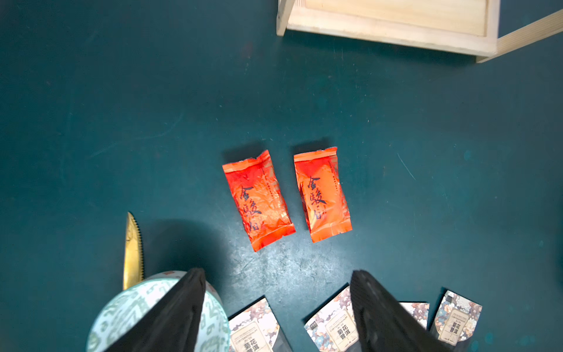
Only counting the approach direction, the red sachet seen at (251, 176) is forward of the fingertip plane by 128mm.
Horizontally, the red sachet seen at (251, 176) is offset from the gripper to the left.
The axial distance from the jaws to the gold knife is 85mm.
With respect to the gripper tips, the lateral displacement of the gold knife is 161mm to the left.
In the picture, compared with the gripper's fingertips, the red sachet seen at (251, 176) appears higher.
